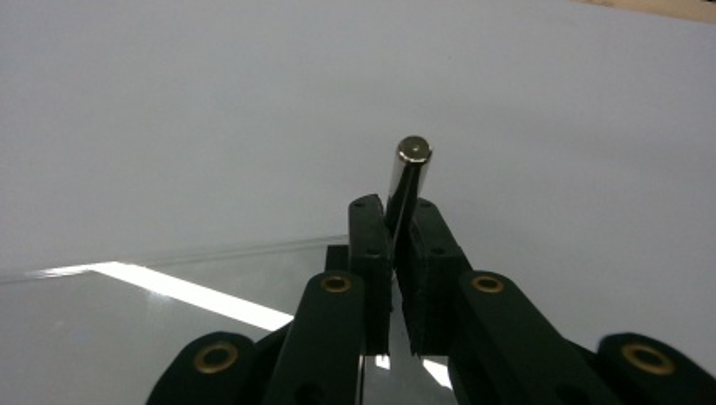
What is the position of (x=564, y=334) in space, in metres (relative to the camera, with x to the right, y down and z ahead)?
(0.064, 0.041, 0.112)

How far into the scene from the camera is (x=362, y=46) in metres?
0.178

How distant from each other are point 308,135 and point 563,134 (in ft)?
0.345

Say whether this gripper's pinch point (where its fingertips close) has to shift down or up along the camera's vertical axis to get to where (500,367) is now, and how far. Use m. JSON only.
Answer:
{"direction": "down", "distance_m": 0.018}

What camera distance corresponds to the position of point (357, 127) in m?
0.153

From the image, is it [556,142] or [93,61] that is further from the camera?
[93,61]

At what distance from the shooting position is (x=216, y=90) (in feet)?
0.536

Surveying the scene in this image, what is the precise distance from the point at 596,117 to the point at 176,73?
18.8cm

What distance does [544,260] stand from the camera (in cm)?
12.4

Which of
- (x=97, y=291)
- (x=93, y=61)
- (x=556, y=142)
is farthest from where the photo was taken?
(x=93, y=61)

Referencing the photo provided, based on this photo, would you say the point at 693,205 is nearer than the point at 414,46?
Yes

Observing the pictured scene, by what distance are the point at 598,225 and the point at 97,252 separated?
17.6 centimetres

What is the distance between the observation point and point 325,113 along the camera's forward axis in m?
0.156

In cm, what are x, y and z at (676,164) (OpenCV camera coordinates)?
(12.6, -1.5, 14.3)

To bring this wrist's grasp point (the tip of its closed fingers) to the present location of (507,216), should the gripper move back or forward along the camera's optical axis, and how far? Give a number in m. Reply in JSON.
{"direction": "forward", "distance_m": 0.020}

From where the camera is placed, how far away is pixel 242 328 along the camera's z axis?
0.363ft

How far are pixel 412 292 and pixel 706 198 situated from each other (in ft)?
0.429

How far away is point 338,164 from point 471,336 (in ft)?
0.304

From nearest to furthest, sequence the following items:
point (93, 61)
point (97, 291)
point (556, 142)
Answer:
point (97, 291) → point (556, 142) → point (93, 61)

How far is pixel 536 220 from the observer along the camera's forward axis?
131 mm

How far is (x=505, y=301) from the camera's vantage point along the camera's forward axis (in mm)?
65

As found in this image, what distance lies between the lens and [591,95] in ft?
0.531

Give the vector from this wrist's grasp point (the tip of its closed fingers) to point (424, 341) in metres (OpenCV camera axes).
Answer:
(0.005, 0.023, -0.035)

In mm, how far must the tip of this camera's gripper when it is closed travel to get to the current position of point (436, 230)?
30

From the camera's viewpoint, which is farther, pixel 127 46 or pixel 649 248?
pixel 127 46

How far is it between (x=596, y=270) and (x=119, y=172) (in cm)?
17.7

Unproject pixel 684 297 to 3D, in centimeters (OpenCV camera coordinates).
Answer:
(10.6, 3.1, 11.8)
